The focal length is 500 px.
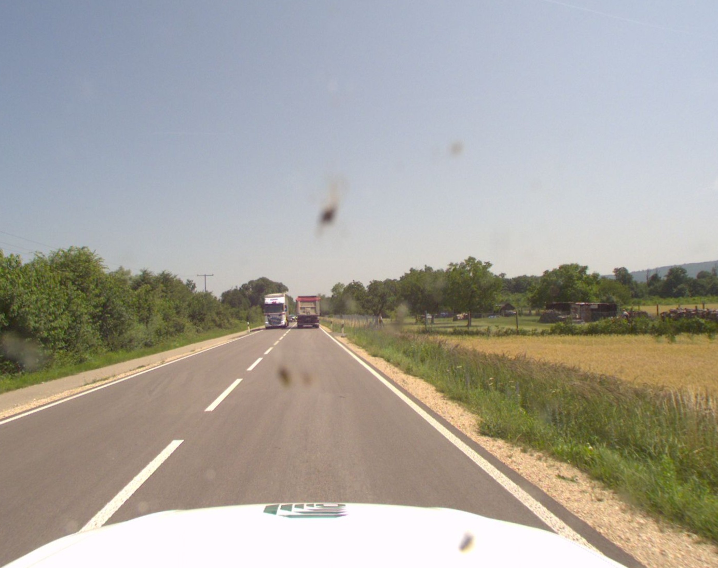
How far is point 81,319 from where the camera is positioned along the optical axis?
66.3 ft

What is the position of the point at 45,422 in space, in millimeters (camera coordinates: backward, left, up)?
(-7247, 4924, -2133)

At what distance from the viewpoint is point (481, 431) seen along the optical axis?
22.2ft

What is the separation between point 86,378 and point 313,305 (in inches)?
1553

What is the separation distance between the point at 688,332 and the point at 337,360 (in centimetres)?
2726

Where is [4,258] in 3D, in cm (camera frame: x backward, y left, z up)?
(-1538, 1173, 86)

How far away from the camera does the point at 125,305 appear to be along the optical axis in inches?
985

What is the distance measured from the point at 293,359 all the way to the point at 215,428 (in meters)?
10.9

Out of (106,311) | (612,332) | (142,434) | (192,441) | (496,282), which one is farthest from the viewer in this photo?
(496,282)

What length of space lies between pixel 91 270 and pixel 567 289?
63984 millimetres

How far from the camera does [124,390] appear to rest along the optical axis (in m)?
10.7

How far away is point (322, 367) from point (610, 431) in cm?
882

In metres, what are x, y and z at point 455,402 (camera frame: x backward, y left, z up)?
(-9.30, -1.70, -2.12)

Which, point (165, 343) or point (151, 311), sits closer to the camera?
point (151, 311)

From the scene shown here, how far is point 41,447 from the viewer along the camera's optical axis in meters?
5.78

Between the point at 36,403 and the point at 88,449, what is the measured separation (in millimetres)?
5980

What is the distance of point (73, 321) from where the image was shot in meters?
20.0

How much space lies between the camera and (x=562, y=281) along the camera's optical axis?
254 ft

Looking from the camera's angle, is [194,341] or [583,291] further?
[583,291]

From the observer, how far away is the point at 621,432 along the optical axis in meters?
6.44

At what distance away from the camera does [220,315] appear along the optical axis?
5645 cm

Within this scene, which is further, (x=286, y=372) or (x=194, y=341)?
(x=194, y=341)

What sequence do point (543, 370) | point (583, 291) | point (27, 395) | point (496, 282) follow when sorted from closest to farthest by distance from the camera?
1. point (543, 370)
2. point (27, 395)
3. point (496, 282)
4. point (583, 291)
